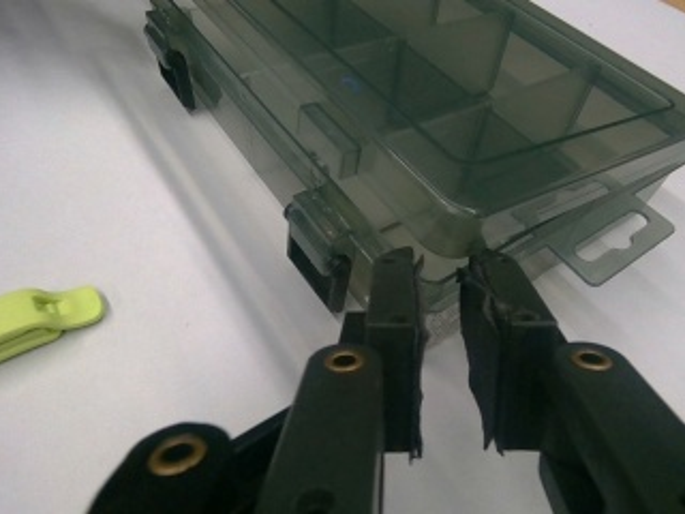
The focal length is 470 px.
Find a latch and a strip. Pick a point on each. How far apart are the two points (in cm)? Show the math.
Latch: pixel (320, 264), depth ≈ 11.3 cm
Strip: pixel (11, 326), depth ≈ 11.8 cm
Gap in the image plane ≈ 8.1 cm
Depth gap = 11.8 − 11.3 = 0.5 cm
Total distance = √(gap in the image plane² + depth gap²) = √(8.1² + 0.5²) = 8.1 cm
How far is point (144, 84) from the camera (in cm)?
20.6
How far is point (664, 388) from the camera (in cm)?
14.6
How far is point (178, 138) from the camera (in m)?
0.19
